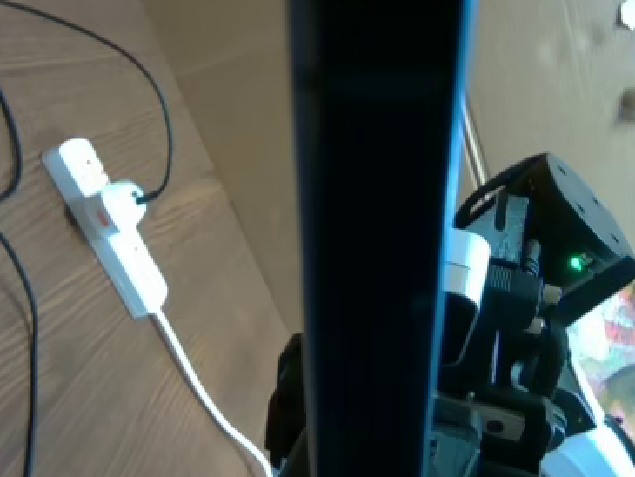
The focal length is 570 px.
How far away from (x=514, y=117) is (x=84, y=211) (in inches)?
26.03

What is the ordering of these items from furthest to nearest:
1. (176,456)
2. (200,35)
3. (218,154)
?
(218,154) → (200,35) → (176,456)

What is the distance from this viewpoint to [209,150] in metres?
1.012

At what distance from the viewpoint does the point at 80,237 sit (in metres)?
0.627

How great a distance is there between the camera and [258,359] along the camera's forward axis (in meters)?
0.937

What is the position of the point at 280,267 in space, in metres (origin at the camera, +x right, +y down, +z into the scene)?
(-0.066, 0.054, 1.077)

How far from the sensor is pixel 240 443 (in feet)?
2.626

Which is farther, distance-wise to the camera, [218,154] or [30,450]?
[218,154]

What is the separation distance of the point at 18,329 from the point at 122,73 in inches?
16.85

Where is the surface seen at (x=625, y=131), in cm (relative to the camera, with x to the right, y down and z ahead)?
(51.1, -17.8, 89.3)

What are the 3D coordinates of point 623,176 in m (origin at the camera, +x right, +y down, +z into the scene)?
(0.524, -0.106, 0.920)

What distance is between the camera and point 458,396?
0.646ft

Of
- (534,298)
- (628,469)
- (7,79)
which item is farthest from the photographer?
(7,79)

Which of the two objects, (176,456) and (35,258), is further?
(176,456)

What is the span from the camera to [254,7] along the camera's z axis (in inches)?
36.26

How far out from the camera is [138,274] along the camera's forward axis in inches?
25.90

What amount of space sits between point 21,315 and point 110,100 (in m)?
0.347

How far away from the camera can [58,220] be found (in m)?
0.604

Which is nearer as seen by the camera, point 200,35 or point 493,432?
point 493,432

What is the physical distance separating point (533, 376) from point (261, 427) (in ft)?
2.229

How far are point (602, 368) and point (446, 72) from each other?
46.98 inches

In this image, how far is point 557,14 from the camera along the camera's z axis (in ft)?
2.783

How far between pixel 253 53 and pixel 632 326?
851mm
